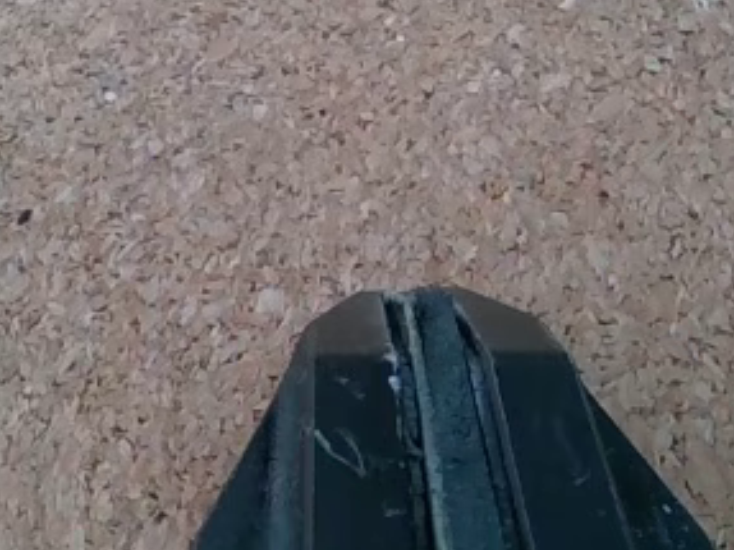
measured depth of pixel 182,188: 4.6 in
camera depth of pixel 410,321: 3.6 in
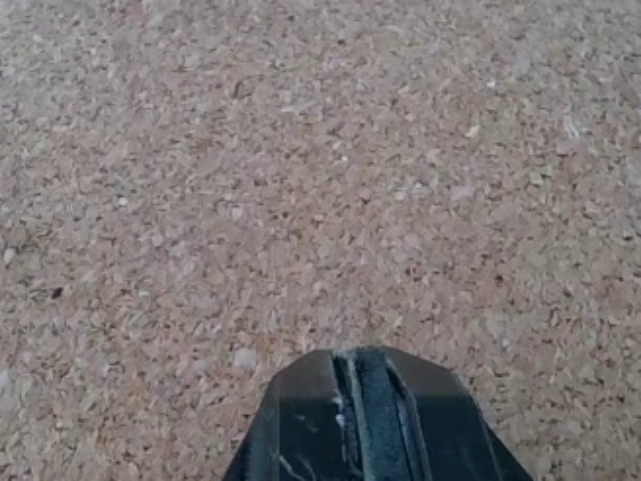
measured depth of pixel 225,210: 4.9 in
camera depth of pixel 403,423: 3.0 in
